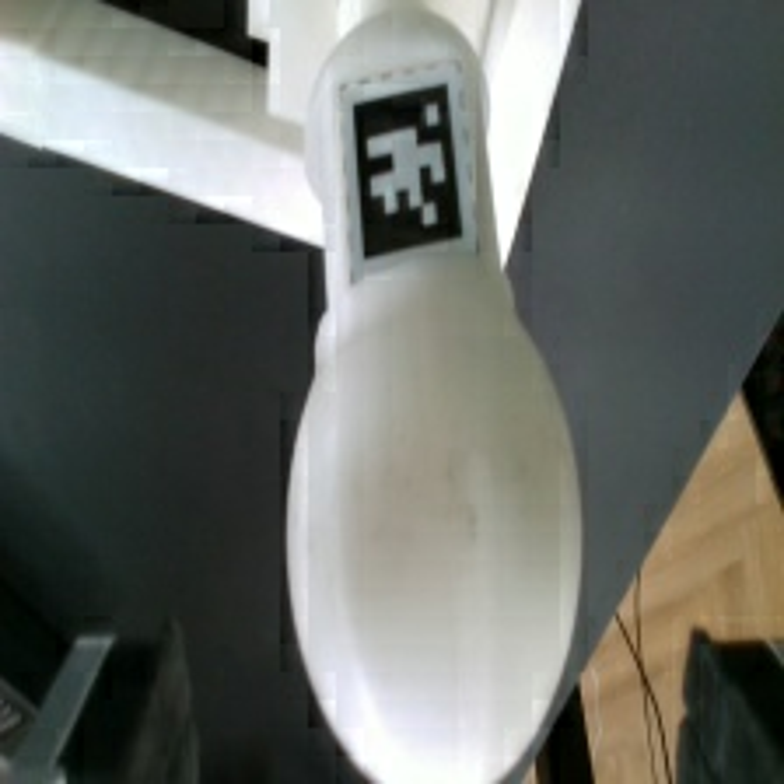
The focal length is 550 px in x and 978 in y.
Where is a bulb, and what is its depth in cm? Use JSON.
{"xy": [435, 544], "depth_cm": 9.0}
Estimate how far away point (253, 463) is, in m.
0.30
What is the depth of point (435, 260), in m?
0.11
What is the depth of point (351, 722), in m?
0.09
